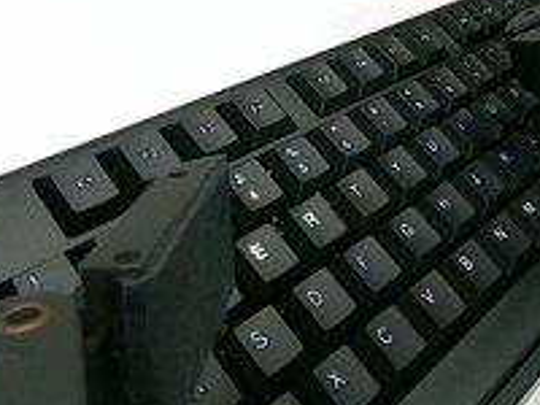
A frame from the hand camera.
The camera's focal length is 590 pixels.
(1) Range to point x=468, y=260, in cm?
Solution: 17.4
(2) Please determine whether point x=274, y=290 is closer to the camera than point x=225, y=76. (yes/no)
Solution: Yes.
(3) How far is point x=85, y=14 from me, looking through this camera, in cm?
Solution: 22.4
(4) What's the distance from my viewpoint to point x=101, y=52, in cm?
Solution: 21.5
